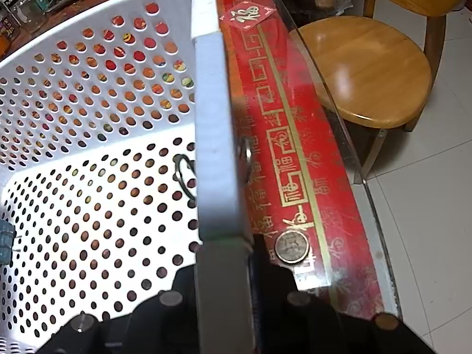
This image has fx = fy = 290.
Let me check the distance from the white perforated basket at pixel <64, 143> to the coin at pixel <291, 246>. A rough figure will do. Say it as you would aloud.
twenty-one centimetres
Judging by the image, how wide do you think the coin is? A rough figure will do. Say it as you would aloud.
two centimetres
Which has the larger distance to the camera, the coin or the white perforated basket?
the white perforated basket
